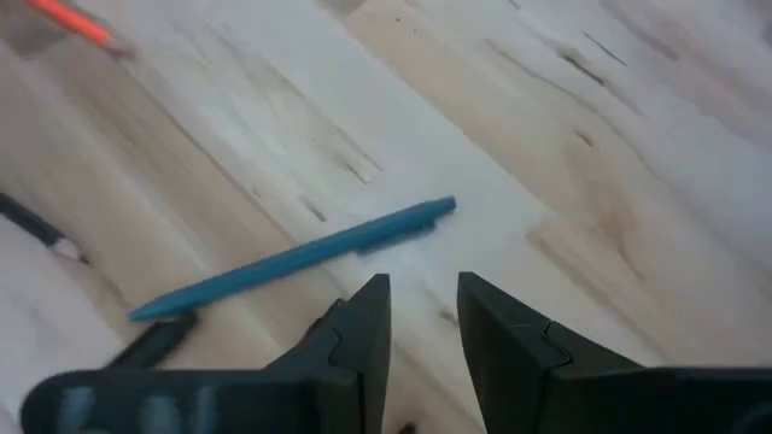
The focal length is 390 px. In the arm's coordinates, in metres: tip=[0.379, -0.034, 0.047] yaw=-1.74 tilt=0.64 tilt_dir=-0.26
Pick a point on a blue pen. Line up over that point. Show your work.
Blue pen: at (411, 221)
Where the gripper would land: (401, 301)
Error right in the picture: about 0.004 m
Error up in the picture: about 0.035 m
Picture right, in the arm's axes = (cos(yaw), sin(yaw)) = (cos(-1.74), sin(-1.74)) = (-0.168, -0.986)
Picture up, in the arm's axes = (-sin(yaw), cos(yaw)) = (0.986, -0.168)
Move = error right * picture right + error up * picture up = 0.004 * (-0.168, -0.986) + 0.035 * (0.986, -0.168) = (0.034, -0.010) m
New position = tip + move = (0.379, -0.034) + (0.034, -0.010) = (0.413, -0.044) m
Distance to move = sqrt(0.034^2 + (-0.010)^2) = 0.035 m
Lined up to begin with (within 0.02 m)? 0.035 >= 0.02, so no
